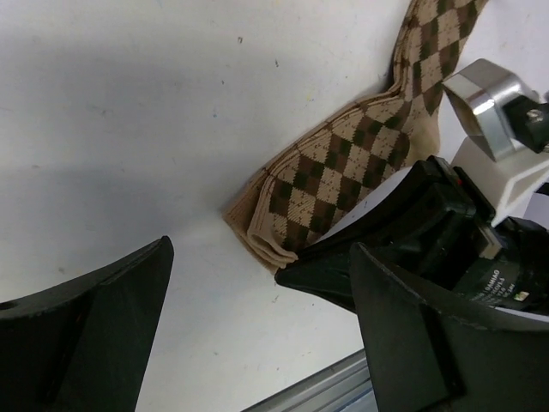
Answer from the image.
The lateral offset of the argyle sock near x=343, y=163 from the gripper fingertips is 2.1 inches to the right.
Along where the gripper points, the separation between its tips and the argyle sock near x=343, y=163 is 3.7 inches.
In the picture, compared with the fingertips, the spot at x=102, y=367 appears lower.
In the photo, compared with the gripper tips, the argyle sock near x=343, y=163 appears higher.
